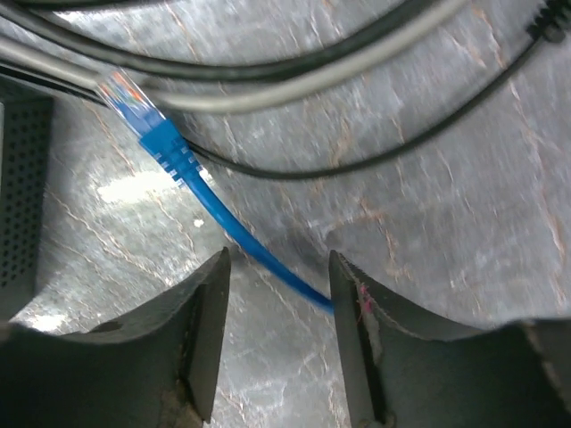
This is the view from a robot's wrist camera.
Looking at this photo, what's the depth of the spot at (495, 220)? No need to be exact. approximately 14 cm
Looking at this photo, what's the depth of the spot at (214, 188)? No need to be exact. approximately 14 cm
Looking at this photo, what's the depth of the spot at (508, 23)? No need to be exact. approximately 12 cm
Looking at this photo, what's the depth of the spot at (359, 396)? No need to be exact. approximately 9 cm
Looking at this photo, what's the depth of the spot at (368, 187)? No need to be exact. approximately 14 cm
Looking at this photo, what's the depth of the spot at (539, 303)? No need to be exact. approximately 16 cm
